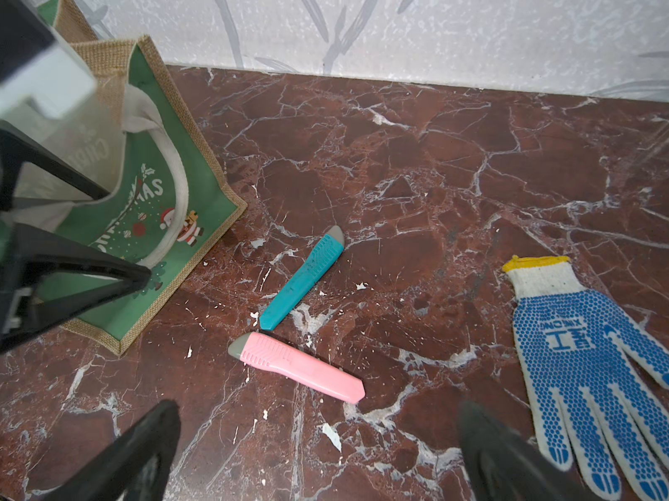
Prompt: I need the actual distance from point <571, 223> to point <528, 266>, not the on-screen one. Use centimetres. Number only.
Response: 9.7

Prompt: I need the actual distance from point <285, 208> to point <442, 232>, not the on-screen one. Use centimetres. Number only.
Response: 22.5

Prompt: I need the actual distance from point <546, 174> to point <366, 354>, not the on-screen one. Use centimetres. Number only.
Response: 35.8

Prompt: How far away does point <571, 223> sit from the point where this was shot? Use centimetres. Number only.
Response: 39.2

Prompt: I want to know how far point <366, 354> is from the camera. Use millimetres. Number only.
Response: 326

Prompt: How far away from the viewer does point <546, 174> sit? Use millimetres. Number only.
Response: 429

